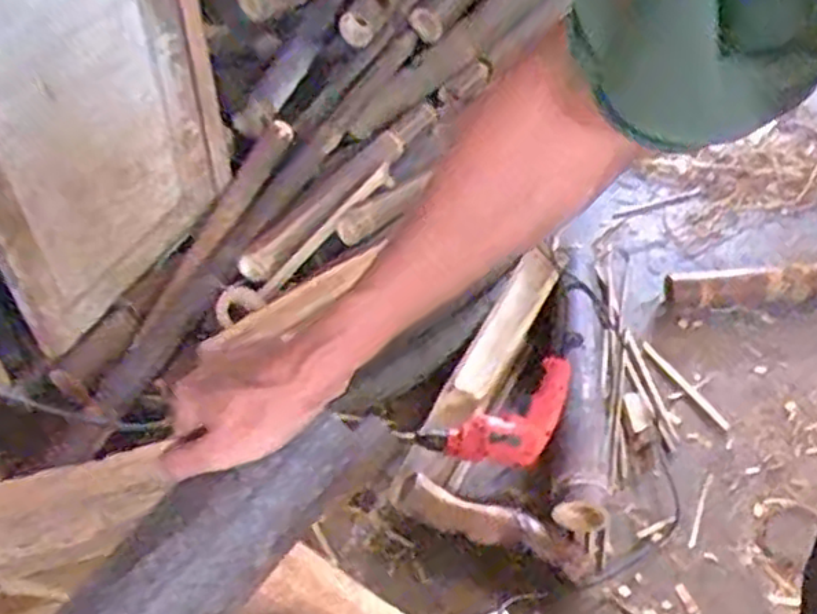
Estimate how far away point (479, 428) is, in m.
1.294
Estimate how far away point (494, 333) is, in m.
1.405
